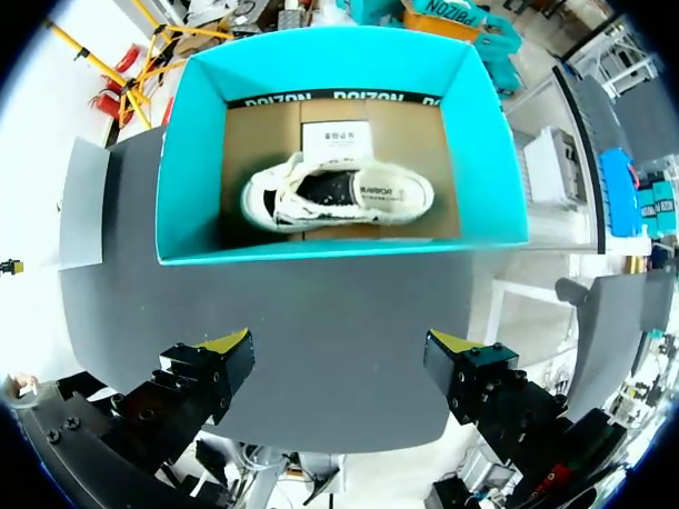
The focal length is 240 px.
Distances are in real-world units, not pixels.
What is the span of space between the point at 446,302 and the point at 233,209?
0.373 m

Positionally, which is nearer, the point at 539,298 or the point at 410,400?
the point at 410,400

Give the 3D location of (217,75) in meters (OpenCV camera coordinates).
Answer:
(-0.188, -0.273, 0.243)

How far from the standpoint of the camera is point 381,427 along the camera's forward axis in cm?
35.4

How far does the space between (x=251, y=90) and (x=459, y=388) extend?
0.435 m

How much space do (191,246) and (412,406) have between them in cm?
44.5

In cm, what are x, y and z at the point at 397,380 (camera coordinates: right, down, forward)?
(9.8, 21.6, 35.2)

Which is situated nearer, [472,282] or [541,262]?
[472,282]

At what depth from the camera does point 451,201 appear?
341 millimetres

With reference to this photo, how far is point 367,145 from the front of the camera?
1.125 ft

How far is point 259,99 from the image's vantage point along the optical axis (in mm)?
321

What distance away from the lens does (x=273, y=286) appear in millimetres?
348

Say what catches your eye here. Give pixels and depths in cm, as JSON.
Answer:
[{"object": "small white card", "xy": [337, 137], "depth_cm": 34.3}, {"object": "pale sneaker", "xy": [338, 193], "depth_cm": 26.8}]

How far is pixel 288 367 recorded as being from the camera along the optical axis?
350 mm

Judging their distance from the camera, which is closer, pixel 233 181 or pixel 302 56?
pixel 302 56

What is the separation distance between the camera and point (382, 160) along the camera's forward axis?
344 millimetres

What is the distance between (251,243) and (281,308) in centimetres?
10.9

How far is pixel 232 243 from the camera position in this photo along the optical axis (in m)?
0.343
